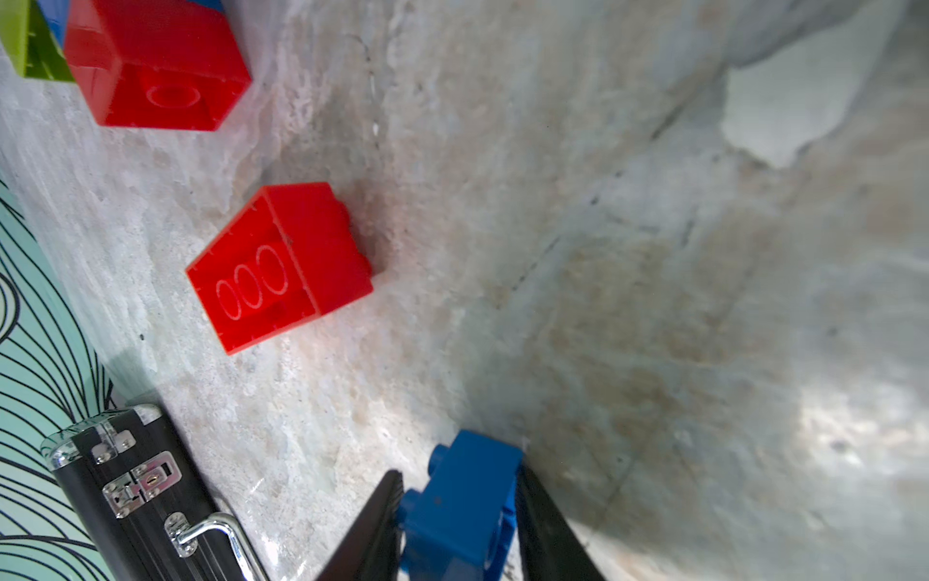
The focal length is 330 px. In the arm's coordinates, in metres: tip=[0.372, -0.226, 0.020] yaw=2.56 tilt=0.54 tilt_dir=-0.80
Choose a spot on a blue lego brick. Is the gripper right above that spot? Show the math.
Blue lego brick: pixel (456, 519)
Spot straight below the gripper: (458, 480)
Error right in the picture ≈ 0.007 m
Error up in the picture ≈ 0.007 m, after correcting for the viewing angle (in raw pixels, the point is below the landing spot)
Picture right, in the arm's axes = (cos(yaw), sin(yaw)) = (cos(2.56), sin(2.56)) = (-0.836, 0.549)
Picture up, in the arm's axes = (-sin(yaw), cos(yaw)) = (-0.549, -0.836)
Move = error right × picture right + error up × picture up = 0.007 × (-0.836, 0.549) + 0.007 × (-0.549, -0.836) = (-0.010, -0.002) m
New position = tip + move = (0.372, -0.226) + (-0.010, -0.002) = (0.362, -0.228) m
Distance to move = √((-0.010)² + (-0.002)²) = 0.010 m
Lined up (within 0.02 m)? 0.010 < 0.02, so yes
